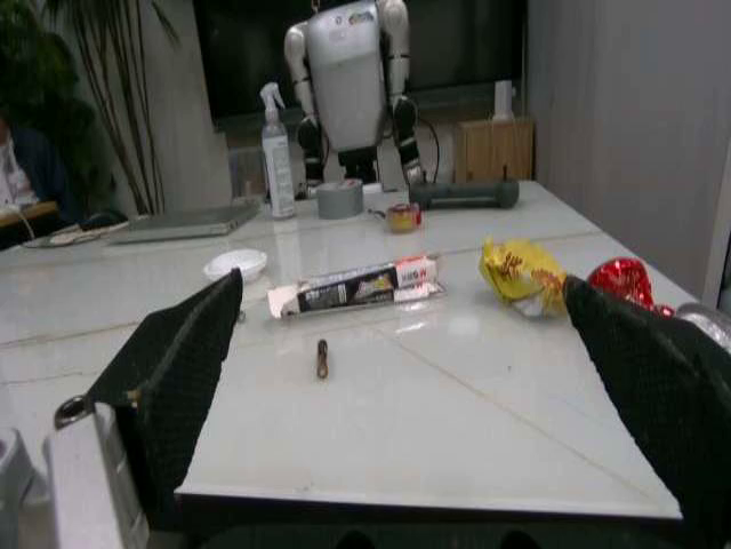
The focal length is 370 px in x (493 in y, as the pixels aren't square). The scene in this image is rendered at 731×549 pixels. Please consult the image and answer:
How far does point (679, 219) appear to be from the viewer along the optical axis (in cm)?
71.0

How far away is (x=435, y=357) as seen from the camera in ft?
1.12

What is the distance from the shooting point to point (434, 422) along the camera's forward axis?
277mm

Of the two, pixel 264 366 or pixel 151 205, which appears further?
pixel 151 205

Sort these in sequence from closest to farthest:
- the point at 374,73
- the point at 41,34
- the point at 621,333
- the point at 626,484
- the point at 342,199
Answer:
1. the point at 621,333
2. the point at 626,484
3. the point at 342,199
4. the point at 374,73
5. the point at 41,34

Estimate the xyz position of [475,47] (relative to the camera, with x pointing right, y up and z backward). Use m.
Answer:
(0.670, 1.016, -2.163)

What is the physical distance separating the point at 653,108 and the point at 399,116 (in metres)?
0.57

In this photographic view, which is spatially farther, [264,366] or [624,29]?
[624,29]

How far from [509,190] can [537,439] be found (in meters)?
0.51

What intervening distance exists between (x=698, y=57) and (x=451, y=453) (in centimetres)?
76.6

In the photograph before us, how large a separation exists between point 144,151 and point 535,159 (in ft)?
8.62

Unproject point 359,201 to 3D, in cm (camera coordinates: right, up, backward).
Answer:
(-0.6, 12.4, -80.7)

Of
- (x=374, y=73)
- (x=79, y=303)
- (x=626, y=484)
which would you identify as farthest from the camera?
(x=374, y=73)

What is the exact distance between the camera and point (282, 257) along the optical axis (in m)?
0.62

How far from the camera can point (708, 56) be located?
62.9 centimetres

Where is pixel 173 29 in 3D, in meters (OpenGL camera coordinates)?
(-1.216, 1.201, -2.361)

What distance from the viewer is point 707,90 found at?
634 millimetres

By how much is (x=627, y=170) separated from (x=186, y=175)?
8.974 ft

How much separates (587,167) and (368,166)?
616 millimetres

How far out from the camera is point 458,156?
2.30 m

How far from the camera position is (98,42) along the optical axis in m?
2.25

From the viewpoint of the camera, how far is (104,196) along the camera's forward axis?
287.9 cm

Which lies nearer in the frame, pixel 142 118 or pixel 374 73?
pixel 374 73
